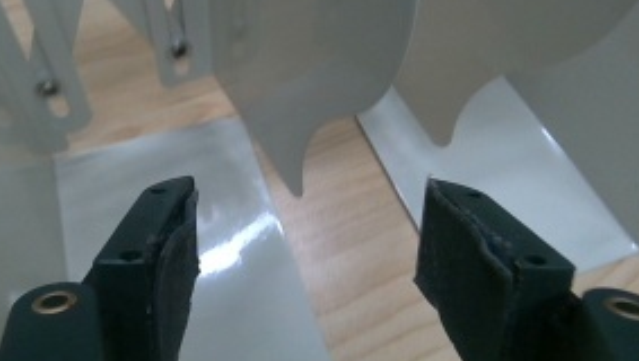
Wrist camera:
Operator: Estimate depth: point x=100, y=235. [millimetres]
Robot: Close to 186 mm.
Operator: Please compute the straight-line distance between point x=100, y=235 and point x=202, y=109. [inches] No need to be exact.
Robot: I'd say 3 in.
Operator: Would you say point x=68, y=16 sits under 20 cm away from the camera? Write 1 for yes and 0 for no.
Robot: 1
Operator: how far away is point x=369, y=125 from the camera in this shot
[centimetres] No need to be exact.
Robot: That's 24 cm.
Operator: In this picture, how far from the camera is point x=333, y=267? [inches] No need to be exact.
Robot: Approximately 8 in.
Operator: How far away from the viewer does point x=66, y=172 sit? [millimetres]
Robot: Point x=66, y=172 sits about 199 mm away.
